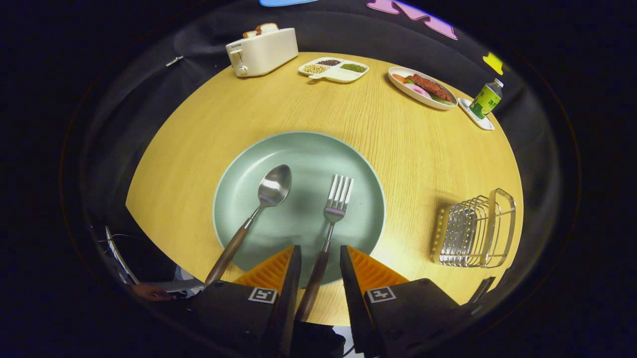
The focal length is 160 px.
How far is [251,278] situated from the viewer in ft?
0.28

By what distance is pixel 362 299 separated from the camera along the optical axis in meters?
0.07

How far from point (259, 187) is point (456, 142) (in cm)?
35.9

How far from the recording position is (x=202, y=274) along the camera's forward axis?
0.16 metres

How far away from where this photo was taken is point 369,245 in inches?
6.18

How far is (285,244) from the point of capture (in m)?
0.18

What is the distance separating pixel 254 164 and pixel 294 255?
14.6cm

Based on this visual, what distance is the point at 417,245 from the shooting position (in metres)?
0.17

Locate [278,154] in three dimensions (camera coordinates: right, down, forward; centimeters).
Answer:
(-6.0, -4.9, 21.6)

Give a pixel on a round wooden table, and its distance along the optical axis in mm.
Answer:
(398, 149), 225 mm

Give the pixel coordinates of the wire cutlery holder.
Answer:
(475, 229)

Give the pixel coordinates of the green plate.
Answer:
[298, 149]

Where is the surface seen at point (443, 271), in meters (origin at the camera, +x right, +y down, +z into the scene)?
(0.172, 0.141, 0.150)

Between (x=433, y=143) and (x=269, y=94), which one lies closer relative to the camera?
(x=433, y=143)

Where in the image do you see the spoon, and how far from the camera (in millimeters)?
(259, 209), 184 millimeters

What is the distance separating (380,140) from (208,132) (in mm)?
322

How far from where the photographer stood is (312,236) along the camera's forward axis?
0.590ft

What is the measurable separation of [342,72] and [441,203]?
385 millimetres

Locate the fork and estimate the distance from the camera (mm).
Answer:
(332, 219), 179 mm

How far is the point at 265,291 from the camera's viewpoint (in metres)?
0.07

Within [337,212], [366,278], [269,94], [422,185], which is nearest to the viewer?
[366,278]

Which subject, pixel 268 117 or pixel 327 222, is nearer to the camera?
pixel 327 222
